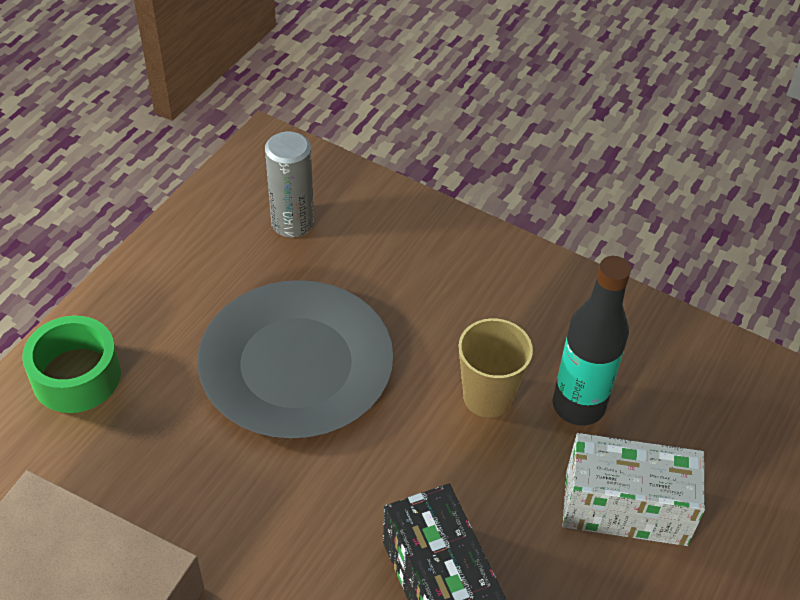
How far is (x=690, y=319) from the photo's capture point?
1368 mm

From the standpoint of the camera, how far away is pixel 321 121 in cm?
292.5

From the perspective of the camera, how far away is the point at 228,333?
4.335ft

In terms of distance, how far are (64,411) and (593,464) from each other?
568 mm

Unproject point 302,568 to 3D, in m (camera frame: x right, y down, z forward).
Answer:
(-0.097, 0.267, 1.155)

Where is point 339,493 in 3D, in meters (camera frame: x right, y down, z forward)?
(-0.063, 0.201, 1.209)

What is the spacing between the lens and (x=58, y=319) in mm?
1281

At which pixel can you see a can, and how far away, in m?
[290, 183], 1.354 m

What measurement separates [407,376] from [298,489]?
186 mm

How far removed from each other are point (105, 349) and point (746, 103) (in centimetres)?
221.1

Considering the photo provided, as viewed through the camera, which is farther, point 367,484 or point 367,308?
point 367,308

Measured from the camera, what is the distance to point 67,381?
4.034ft

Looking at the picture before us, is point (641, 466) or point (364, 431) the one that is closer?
point (641, 466)

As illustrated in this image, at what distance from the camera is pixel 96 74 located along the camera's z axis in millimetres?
3013

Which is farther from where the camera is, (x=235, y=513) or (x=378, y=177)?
(x=378, y=177)

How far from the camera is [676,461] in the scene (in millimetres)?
1155

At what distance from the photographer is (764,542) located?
1187mm

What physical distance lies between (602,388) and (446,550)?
25.7 cm
